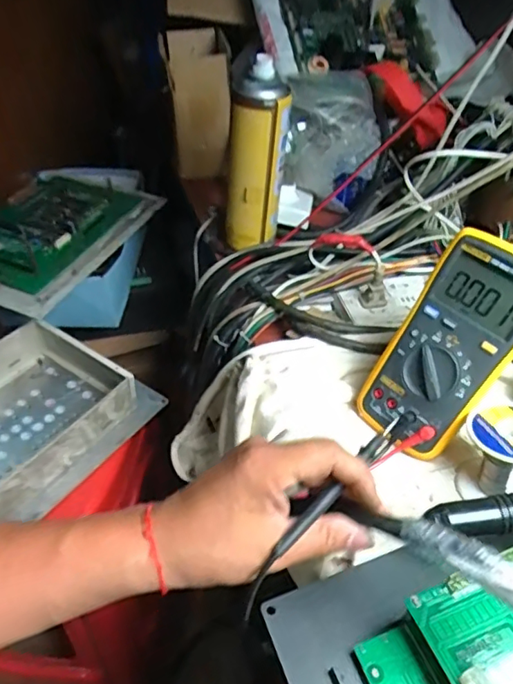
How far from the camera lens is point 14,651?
79.7cm

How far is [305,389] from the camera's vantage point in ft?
1.63

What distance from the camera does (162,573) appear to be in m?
0.31

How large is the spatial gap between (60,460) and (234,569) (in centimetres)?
40.1

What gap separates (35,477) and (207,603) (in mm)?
419

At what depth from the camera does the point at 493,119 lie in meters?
0.63

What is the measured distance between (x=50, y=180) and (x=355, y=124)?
0.50 metres

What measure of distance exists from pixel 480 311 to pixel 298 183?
14.85 inches

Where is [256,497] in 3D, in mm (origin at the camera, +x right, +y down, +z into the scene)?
(0, 87, 306)

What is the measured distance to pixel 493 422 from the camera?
410 mm

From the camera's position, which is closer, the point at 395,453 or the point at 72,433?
the point at 395,453

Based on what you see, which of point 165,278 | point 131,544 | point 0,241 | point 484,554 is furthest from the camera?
point 165,278

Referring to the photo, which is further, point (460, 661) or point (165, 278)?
point (165, 278)

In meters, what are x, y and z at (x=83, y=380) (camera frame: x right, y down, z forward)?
(-0.241, 0.053, 0.763)

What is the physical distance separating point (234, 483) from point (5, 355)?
0.55 metres

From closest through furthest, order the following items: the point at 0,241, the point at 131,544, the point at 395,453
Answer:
the point at 131,544, the point at 395,453, the point at 0,241

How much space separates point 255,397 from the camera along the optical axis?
50.1cm

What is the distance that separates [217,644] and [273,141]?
76.1 centimetres

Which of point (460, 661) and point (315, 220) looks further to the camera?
point (315, 220)

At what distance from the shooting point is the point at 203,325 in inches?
25.64

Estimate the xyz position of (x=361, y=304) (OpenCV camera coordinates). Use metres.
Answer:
(0.111, -0.040, 0.581)

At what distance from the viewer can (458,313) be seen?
0.43 meters

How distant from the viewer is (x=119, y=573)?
308mm
